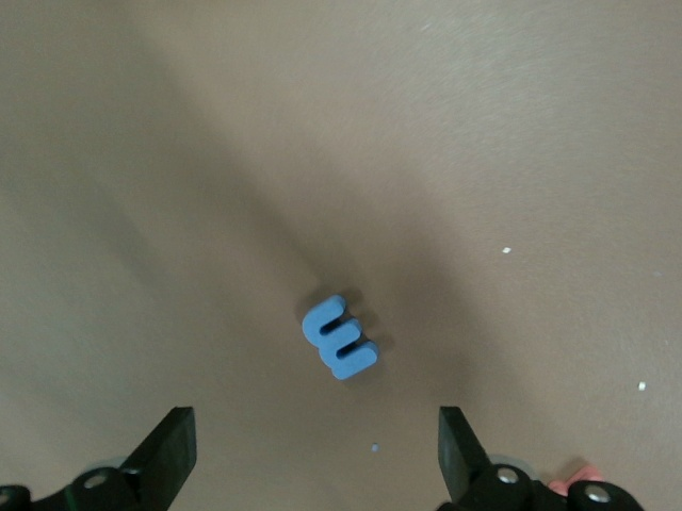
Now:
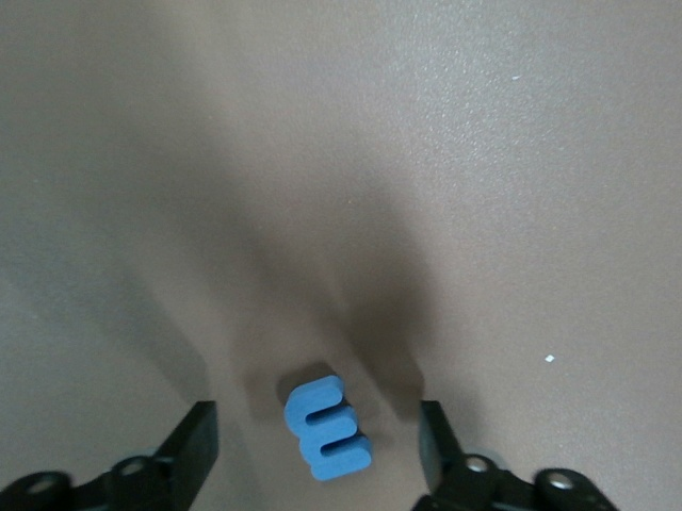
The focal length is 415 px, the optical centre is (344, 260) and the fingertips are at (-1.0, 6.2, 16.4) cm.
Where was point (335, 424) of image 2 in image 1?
[343, 331]
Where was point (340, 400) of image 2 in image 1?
[343, 312]
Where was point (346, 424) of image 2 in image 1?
[351, 330]
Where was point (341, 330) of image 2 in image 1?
[348, 263]
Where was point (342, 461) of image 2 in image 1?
[354, 361]
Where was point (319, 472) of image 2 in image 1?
[338, 373]
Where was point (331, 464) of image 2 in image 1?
[347, 365]
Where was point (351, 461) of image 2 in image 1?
[361, 360]
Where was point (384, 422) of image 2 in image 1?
[384, 327]
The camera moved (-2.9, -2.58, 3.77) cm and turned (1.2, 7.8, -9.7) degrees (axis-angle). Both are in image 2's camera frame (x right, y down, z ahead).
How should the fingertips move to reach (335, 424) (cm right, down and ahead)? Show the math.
Same point in image 1: (343, 331)
Lens distortion: small
With the camera's turn undone = (343, 331) rotated by (-1.2, -7.8, 9.7) degrees = (273, 335)
Parallax in y = 335 - 424 = -89 px
Pixels from centre = 335 - 260 = 75 px
Depth = (focal length · move down - pixels from centre · move ahead) / parallax = (415 · (-2.58) - 75 · 3.77) / (-89) = (-1070.7 - 282.75) / (-89) = -1353.45 / (-89) = 15.2 cm
Right of the camera = (x - centre x) · depth / focal length = (335 - 344) · 15.2 / 415 = -0.3 cm
Down from the camera = (y - centre y) · depth / focal length = (424 - 260) · 15.2 / 415 = 6.0 cm
Offset = (right, down, depth) - fingertips = (-0.3, 6.0, 15.2) - (-1.0, 6.2, 16.4) = (0.7, -0.2, -1.2) cm
Between the fingers? yes
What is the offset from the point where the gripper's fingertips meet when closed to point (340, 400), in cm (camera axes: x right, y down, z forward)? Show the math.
Same point in image 1: (343, 312)
Lens distortion: small
With the camera's turn undone = (343, 312) rotated by (-1.2, -7.8, 9.7) degrees = (277, 316)
Parallax in y = 316 - 400 = -84 px
Pixels from centre = 316 - 260 = 56 px
Depth = (focal length · move down - pixels from centre · move ahead) / parallax = (415 · (-2.58) - 56 · 3.77) / (-84) = (-1070.7 - 211.12) / (-84) = -1281.82 / (-84) = 15.3 cm
Right of the camera = (x - centre x) · depth / focal length = (340 - 344) · 15.3 / 415 = -0.1 cm
Down from the camera = (y - centre y) · depth / focal length = (400 - 260) · 15.3 / 415 = 5.2 cm
Offset = (right, down, depth) - fingertips = (-0.1, 5.2, 15.3) - (-1.0, 6.2, 16.4) = (0.9, -1.0, -1.1) cm
Between the fingers? maybe
